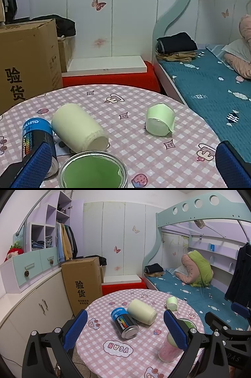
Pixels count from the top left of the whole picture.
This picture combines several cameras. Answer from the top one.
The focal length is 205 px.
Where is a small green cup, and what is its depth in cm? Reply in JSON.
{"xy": [159, 120], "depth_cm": 40.9}
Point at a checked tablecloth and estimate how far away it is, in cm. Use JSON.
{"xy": [165, 168], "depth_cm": 34.9}
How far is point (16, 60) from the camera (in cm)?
103.8
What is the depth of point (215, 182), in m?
0.309
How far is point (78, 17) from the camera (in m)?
1.669
